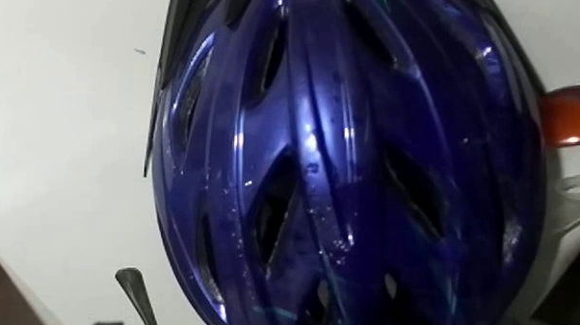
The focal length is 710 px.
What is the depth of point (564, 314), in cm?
153.4
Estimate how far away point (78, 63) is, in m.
0.438
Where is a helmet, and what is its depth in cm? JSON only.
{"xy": [345, 157], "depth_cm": 30.2}
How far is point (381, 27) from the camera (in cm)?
31.5
